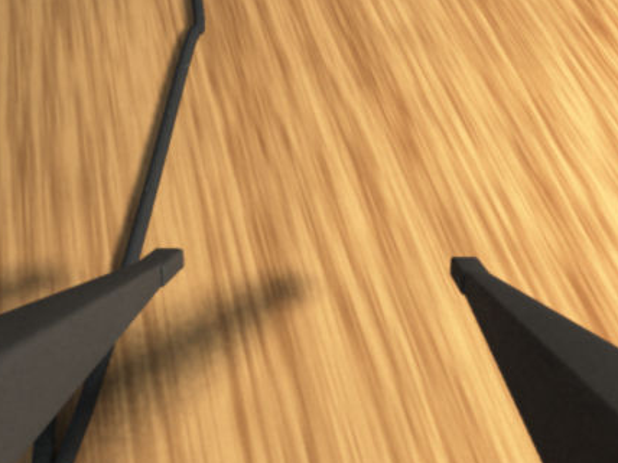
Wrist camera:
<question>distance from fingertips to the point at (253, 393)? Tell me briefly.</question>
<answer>Around 7.2 centimeters, I'd say.</answer>
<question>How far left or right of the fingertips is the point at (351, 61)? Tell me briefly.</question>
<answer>1.2 centimeters right.</answer>
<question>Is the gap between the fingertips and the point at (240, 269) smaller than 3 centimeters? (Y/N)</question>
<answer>N</answer>
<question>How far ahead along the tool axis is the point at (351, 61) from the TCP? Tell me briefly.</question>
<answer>Looks like 12.2 centimeters.</answer>
